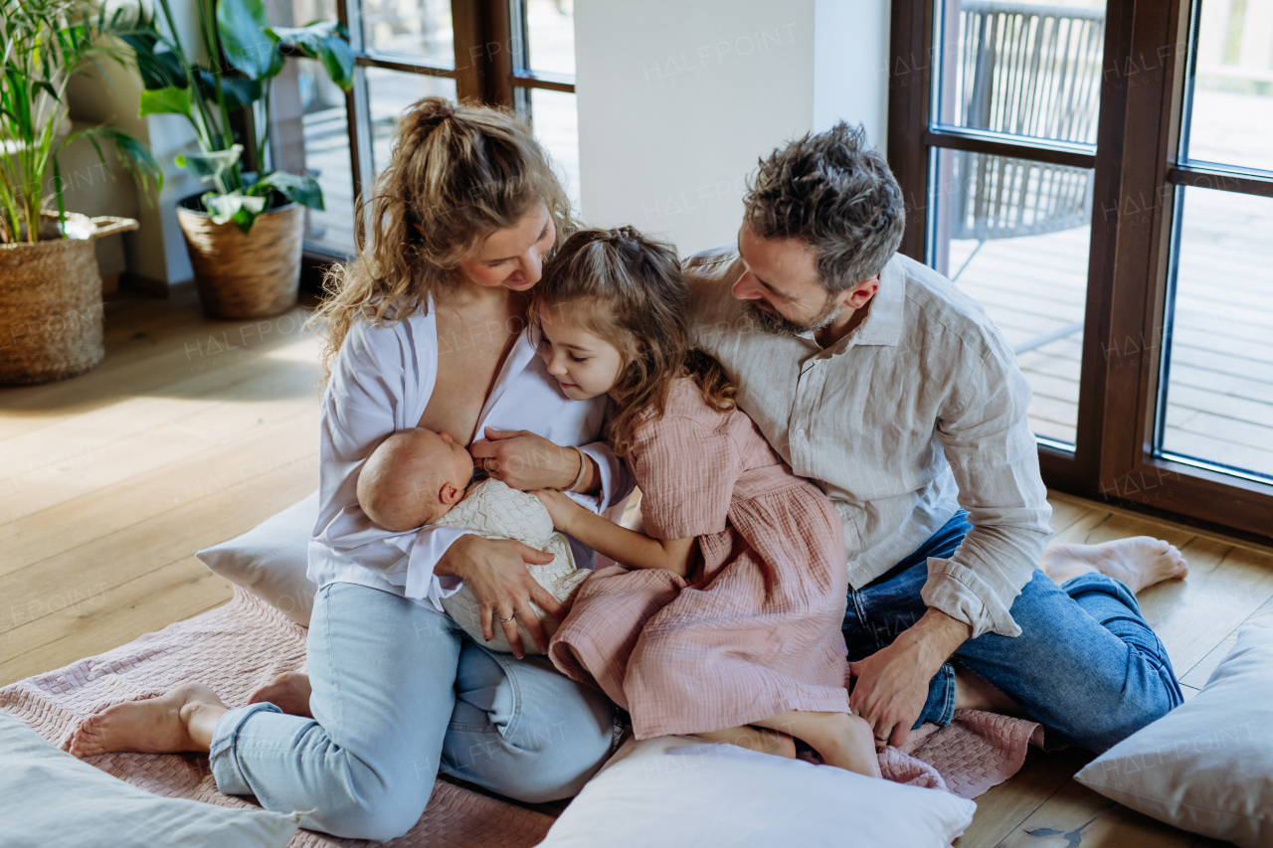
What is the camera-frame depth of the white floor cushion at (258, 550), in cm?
210.5
